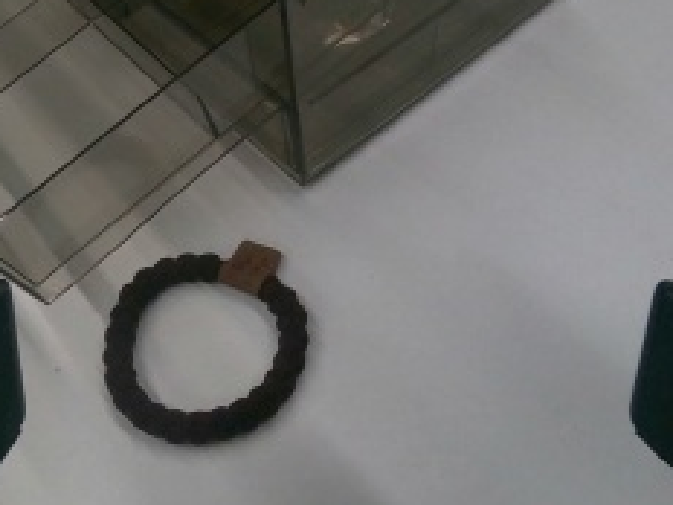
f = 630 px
**Question:** depth from camera for the pulled-out drawer at [15, 114]
**Answer:** around 23 cm

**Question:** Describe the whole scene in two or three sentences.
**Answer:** A dark braided loop with a small brown tag lies on a white surface. Behind it is a see-through, smoky-tinted plastic container with a section sticking out to the left. Dark green gripper tips show at the left and right edges of the view.

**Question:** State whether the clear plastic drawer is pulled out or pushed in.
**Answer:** Pulled out

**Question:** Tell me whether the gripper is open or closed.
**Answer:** Open

